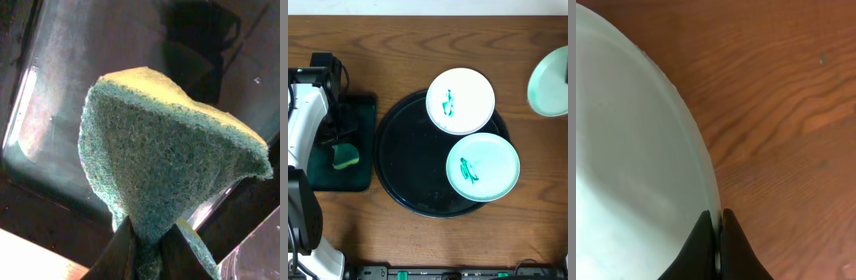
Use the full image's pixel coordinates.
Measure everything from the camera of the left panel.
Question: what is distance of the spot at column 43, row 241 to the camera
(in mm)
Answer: 189

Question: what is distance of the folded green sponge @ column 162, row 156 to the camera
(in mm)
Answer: 76

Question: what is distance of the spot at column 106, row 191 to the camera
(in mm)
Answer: 91

